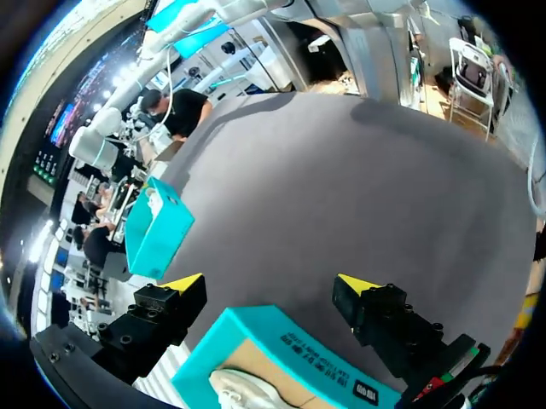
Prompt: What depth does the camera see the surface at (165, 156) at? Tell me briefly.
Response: I'd say 48.1 in.

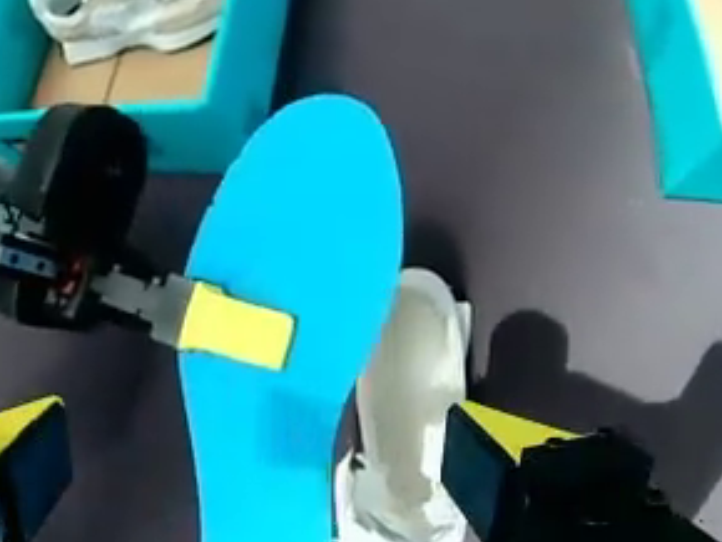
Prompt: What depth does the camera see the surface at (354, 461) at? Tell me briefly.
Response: I'd say 16.6 in.

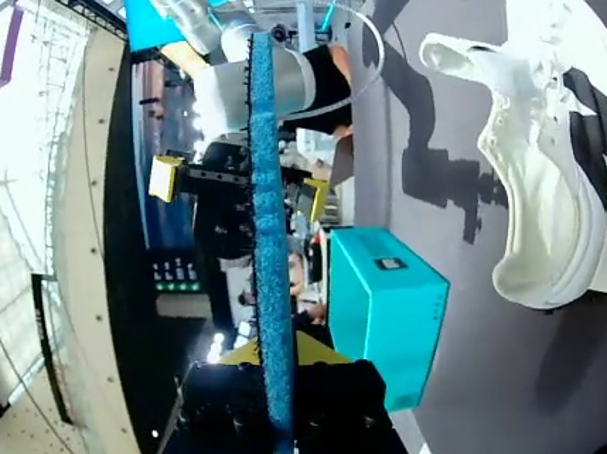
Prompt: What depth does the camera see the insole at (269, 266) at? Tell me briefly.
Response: I'd say 2.7 in.

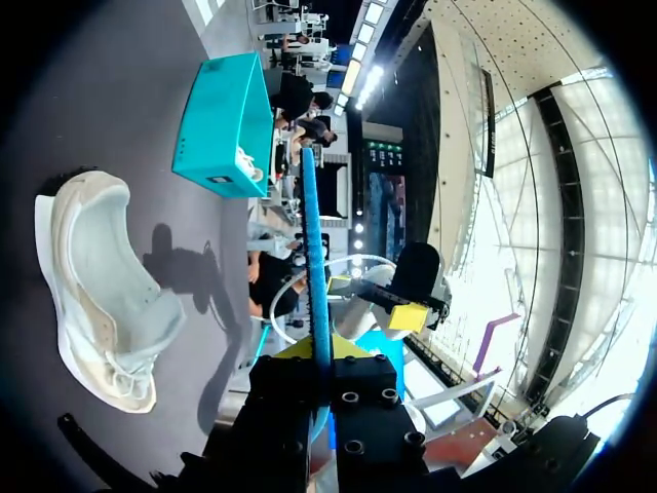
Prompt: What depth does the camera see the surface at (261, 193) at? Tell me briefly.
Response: I'd say 24.7 in.

